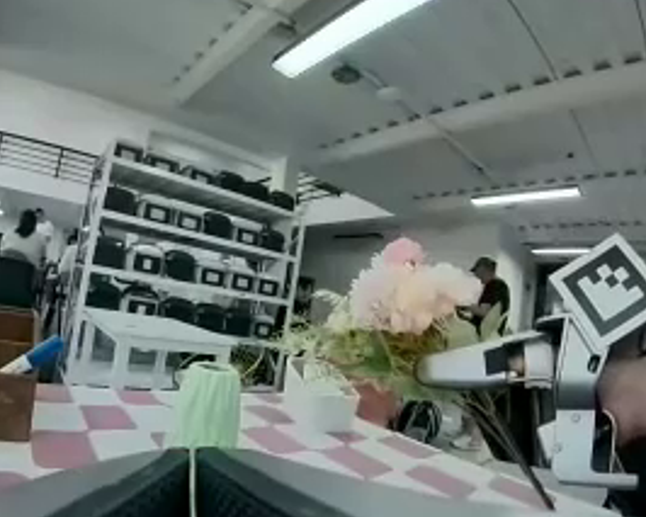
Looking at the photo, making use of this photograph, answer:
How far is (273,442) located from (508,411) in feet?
0.931

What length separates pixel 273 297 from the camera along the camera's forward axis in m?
3.545

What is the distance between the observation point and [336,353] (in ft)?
1.161

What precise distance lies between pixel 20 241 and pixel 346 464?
11.343 feet

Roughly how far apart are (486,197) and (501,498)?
441.8 centimetres

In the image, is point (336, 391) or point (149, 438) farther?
point (336, 391)

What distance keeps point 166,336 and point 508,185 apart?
4766 mm

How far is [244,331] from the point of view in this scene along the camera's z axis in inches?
131.95

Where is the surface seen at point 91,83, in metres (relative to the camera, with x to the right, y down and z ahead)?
(-1.927, -1.616, 2.619)

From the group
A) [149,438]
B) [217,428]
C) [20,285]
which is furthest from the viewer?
[20,285]

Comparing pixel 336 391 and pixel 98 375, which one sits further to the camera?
pixel 98 375

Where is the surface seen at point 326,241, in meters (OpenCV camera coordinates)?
(0.070, -0.296, 6.582)

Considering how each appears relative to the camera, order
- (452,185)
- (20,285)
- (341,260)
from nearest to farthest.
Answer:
(20,285), (452,185), (341,260)

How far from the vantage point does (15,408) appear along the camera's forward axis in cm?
24.2

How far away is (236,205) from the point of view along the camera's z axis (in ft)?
11.170

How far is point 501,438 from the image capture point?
0.973 ft

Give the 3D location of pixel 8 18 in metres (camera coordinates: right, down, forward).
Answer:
(-2.280, -2.018, 1.881)

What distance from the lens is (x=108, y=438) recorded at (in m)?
0.321

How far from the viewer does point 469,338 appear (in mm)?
336

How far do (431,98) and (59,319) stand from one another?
409.9 cm

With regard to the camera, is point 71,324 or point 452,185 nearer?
point 71,324

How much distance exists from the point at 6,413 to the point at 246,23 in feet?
8.769

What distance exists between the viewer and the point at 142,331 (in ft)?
4.709
